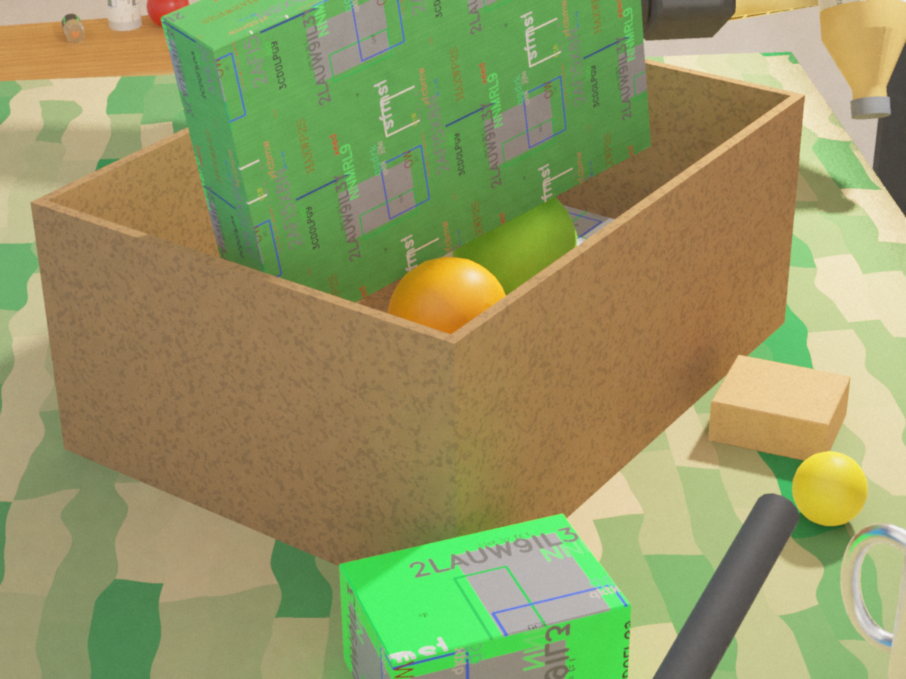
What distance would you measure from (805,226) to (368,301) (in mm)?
355

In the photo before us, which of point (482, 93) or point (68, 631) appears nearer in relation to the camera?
point (68, 631)

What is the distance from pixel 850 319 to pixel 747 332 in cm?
9.8

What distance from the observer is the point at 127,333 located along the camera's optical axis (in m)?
1.048

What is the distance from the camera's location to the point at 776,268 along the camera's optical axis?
122.5cm

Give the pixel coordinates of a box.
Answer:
(778,408)

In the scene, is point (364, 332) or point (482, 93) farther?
point (482, 93)

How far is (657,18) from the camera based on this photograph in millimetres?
1369

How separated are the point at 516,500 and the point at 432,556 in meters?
0.092

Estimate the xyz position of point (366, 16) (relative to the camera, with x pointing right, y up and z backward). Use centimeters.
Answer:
(-4.6, 17.3, -96.9)

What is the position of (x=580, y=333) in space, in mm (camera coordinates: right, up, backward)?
(71, 3, -1010)

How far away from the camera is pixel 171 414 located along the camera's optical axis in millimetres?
1055

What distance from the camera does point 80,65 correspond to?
298.3 cm

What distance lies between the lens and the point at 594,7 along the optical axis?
1066 mm

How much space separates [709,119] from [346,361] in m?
0.393

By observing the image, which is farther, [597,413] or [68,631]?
[597,413]

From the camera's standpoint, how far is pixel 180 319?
1.015 m

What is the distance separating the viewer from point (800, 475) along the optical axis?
1040mm
